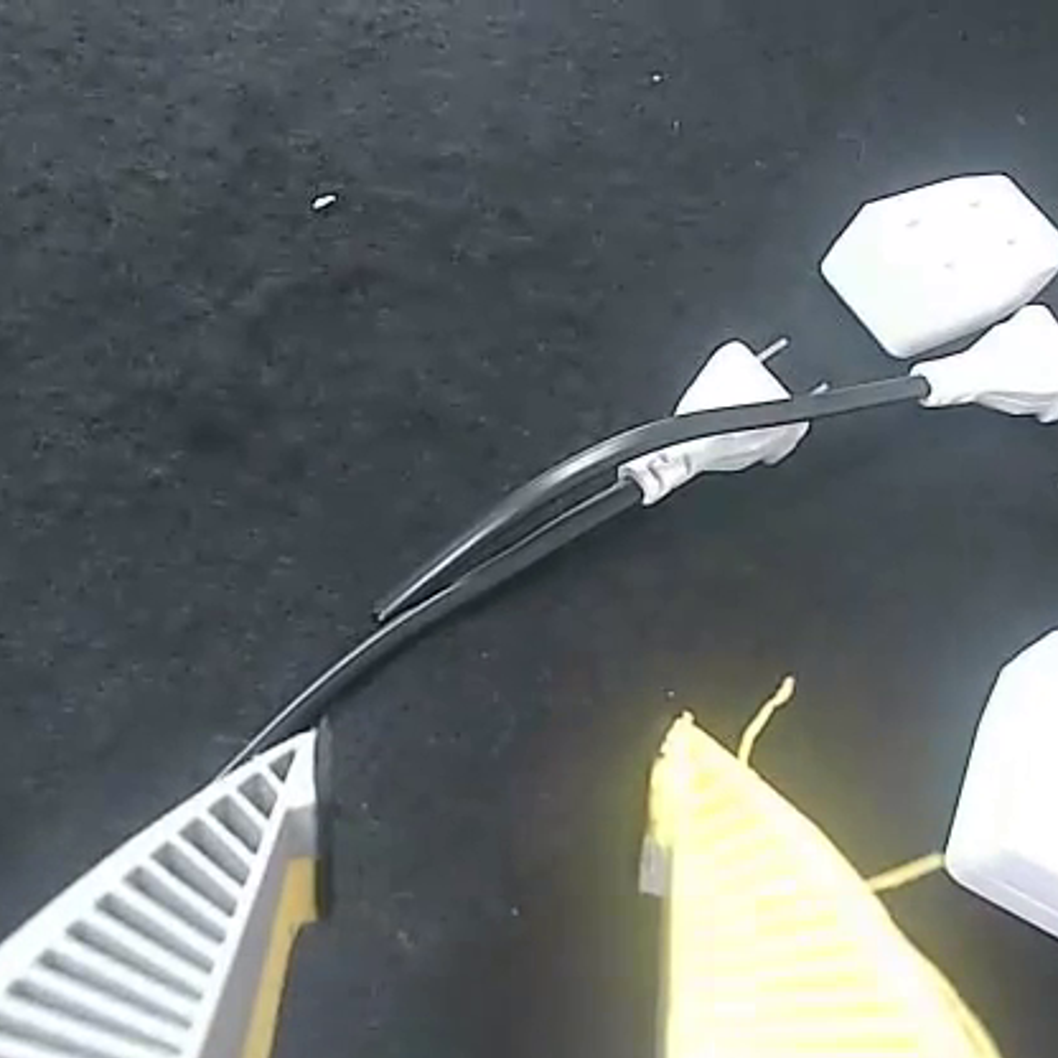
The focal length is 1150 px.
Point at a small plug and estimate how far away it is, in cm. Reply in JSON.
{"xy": [1021, 370], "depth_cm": 24.0}
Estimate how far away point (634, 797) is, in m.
0.192
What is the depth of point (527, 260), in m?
0.242
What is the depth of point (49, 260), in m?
0.220
